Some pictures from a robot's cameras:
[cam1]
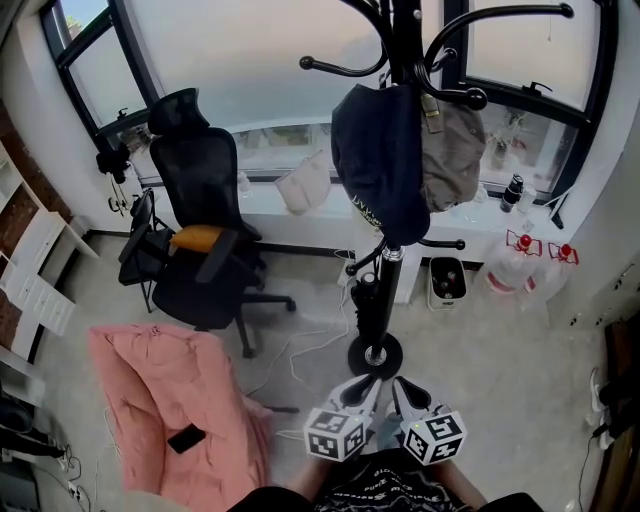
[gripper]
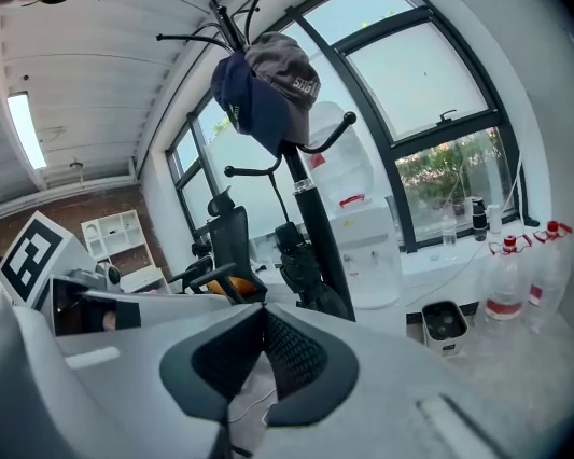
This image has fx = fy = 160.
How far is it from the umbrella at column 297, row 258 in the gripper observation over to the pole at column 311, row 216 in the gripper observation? 8.4 cm.
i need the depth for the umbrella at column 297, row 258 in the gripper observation 29.1 cm.
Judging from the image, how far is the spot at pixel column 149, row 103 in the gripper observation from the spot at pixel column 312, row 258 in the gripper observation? 269.2 cm.
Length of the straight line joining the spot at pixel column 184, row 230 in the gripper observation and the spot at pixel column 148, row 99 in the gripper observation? 195.1 cm.
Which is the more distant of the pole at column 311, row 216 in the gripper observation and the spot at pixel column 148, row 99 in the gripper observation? The spot at pixel column 148, row 99 in the gripper observation.
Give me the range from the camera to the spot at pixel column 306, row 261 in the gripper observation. 29.3 cm.
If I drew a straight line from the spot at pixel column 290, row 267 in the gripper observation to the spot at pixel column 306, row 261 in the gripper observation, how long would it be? 3.2 cm.
